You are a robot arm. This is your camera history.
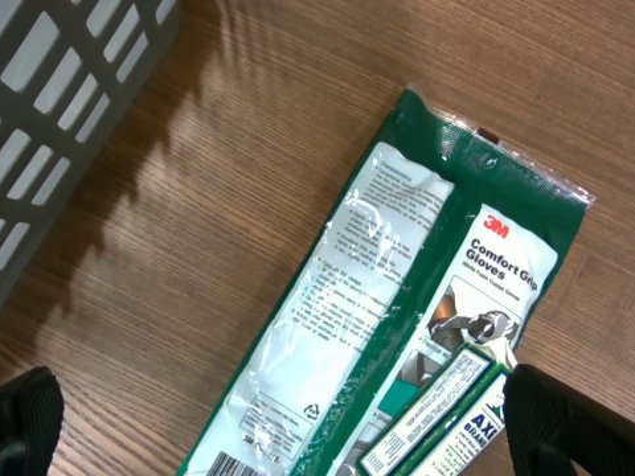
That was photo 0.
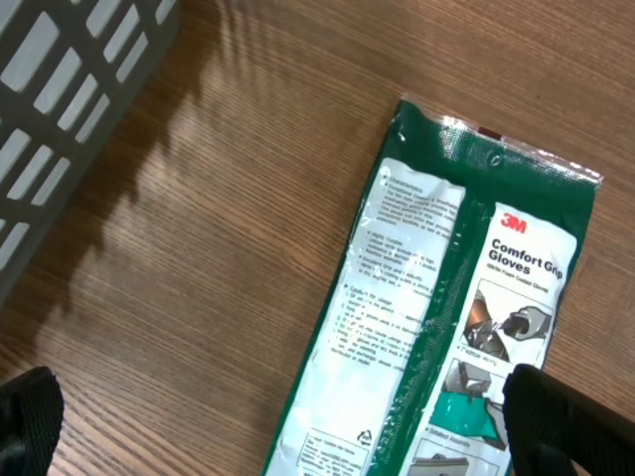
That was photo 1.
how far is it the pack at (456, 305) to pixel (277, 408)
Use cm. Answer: 11.8
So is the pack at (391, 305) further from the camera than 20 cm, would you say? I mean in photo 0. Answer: yes
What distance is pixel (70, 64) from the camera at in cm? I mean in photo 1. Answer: 15.8
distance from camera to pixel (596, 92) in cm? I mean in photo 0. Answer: 29.0
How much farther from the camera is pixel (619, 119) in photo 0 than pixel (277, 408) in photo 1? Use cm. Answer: 4.3
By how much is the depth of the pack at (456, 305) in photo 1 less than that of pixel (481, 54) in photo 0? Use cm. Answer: 3.9
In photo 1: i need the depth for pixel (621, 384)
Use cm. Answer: 27.2
